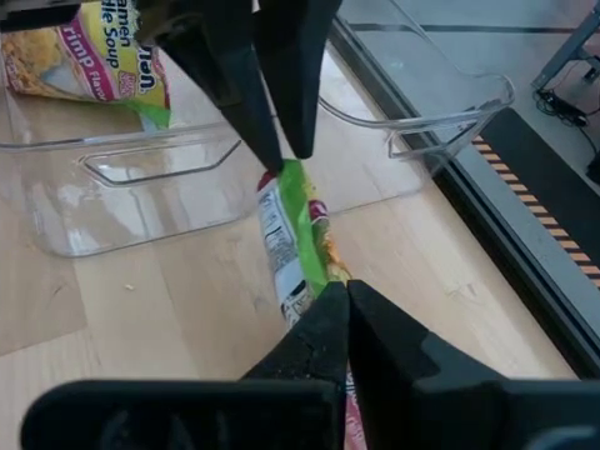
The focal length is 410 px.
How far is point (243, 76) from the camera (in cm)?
16.2
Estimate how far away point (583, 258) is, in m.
1.63
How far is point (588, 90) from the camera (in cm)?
245.0
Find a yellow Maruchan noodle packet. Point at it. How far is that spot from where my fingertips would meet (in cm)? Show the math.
Where the fingertips would meet: at (342, 296), depth ~ 10.9 cm
Yellow Maruchan noodle packet: at (80, 60), depth ~ 26.4 cm
Forward = object depth - fingertip depth = 26.4 - 10.9 = 15.5 cm
Right of the fingertips ~ -15.7 cm
Down from the fingertips ~ -12.8 cm
Total distance = sqrt(forward**2 + right**2 + down**2) = sqrt(15.5**2 + (-15.7)**2 + (-12.8)**2) = 25.5 cm
